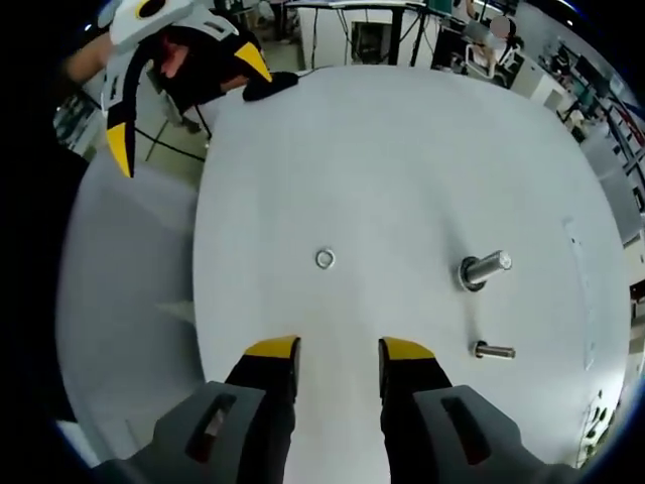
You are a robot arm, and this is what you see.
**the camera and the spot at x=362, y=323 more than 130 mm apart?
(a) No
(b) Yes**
b

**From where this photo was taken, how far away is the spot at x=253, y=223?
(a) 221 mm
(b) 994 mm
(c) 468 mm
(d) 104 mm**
a

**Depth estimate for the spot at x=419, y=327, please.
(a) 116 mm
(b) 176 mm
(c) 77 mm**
b

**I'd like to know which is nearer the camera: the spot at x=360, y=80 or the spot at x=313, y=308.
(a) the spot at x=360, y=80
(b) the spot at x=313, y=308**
b

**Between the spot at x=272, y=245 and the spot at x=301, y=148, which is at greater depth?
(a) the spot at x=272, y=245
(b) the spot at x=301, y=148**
b

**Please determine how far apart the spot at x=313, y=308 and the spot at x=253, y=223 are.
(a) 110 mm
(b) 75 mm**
a

